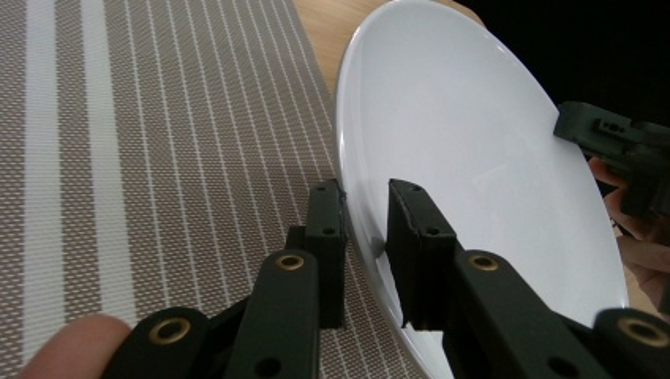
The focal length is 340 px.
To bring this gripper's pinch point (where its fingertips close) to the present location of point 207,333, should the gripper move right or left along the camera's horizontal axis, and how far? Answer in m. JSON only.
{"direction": "left", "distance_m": 0.032}

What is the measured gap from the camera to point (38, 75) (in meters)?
0.157

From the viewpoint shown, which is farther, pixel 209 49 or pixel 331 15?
pixel 331 15

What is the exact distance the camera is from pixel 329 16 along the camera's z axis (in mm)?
342

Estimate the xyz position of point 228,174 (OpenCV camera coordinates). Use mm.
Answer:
(-58, -8, 190)

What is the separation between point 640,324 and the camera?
5.6 cm

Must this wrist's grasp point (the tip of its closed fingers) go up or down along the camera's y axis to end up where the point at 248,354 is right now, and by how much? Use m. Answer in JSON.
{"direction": "down", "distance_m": 0.017}

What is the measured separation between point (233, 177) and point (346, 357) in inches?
4.49

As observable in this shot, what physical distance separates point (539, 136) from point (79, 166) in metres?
0.254

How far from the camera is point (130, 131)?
169 millimetres

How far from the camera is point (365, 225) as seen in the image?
101mm

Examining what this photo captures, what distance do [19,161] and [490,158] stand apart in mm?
230

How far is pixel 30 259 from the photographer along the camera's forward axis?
0.416ft

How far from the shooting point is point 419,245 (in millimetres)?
74

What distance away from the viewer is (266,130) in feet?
0.725

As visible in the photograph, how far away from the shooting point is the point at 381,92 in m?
0.170

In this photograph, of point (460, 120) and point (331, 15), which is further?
point (331, 15)

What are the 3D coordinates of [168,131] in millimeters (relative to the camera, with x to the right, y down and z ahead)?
(-88, -30, 181)

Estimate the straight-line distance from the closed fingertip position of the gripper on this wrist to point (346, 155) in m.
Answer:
0.019

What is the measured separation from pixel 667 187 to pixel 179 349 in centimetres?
28.8

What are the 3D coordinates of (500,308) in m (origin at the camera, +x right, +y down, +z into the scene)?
(0.027, 0.020, 0.056)

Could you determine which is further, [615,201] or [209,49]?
[615,201]

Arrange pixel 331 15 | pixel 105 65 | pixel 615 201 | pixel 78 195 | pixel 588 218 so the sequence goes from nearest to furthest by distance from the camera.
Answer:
pixel 78 195
pixel 105 65
pixel 588 218
pixel 615 201
pixel 331 15

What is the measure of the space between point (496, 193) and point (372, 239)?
0.125 meters

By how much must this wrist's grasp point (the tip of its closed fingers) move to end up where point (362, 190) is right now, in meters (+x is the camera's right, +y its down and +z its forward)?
(-0.001, -0.006, 0.001)

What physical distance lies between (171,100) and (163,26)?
0.060m

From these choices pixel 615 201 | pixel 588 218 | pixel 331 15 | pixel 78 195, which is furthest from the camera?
pixel 331 15
